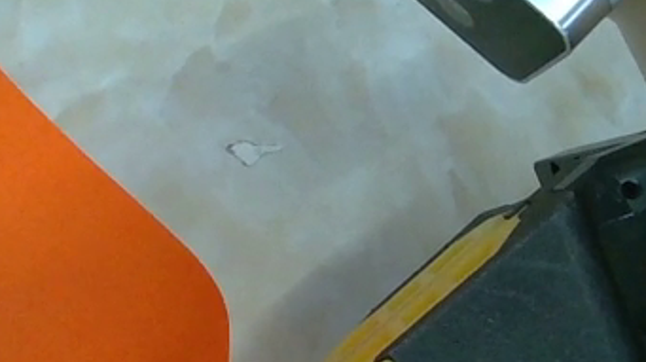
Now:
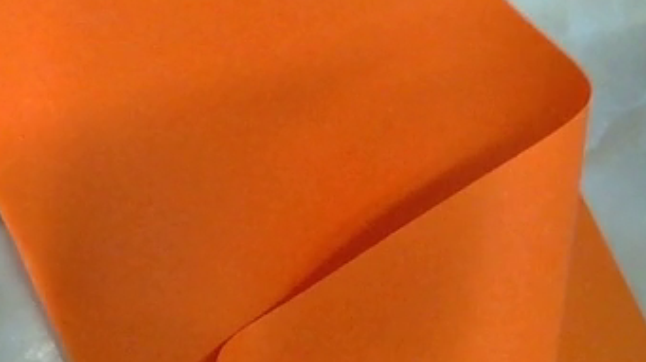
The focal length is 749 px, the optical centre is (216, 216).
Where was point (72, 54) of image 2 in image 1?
out of view
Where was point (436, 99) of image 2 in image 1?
out of view
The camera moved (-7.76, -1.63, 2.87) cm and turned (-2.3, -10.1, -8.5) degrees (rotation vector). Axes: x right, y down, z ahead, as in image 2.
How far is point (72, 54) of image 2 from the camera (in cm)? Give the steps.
Same point in image 1: out of view, so can't triangulate
Depth by eye ≈ 10.4 cm
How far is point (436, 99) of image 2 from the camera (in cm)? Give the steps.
Same point in image 1: out of view, so can't triangulate
Depth by eye ≈ 12.6 cm
